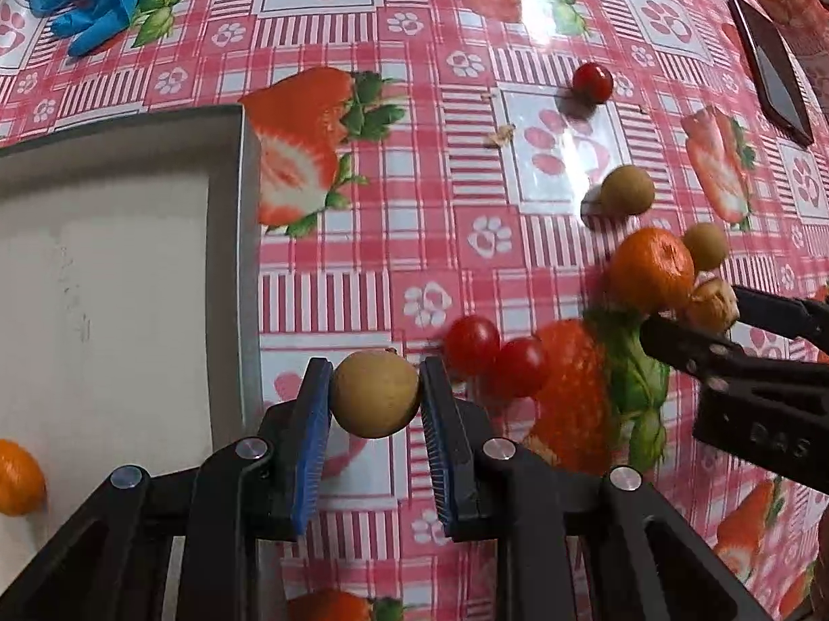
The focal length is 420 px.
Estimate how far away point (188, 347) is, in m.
0.158
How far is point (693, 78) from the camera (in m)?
0.207
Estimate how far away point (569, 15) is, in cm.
21.3
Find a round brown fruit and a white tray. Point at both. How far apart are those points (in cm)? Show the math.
Round brown fruit: at (374, 384), depth ≈ 10.6 cm
White tray: at (85, 286), depth ≈ 16.0 cm
Gap across the image ≈ 13.6 cm
Depth gap = 16.0 - 10.6 = 5.4 cm
Distance = sqrt(gap across the image^2 + depth gap^2) = sqrt(13.6^2 + 5.4^2) = 14.6 cm
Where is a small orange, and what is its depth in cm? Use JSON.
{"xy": [652, 271], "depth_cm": 14.6}
